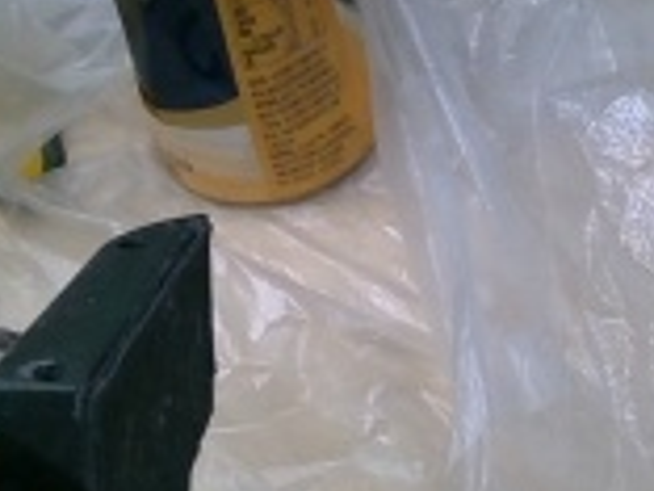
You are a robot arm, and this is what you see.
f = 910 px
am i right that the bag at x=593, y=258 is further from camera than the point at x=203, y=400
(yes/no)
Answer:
Yes
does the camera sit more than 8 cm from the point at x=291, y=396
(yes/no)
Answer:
Yes
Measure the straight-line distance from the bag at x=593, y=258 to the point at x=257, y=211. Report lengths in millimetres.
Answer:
83 mm
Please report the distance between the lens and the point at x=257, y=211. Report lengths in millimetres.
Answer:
223 mm
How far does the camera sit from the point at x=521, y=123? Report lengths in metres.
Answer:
0.190 m
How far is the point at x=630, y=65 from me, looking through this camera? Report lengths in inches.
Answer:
7.2 in
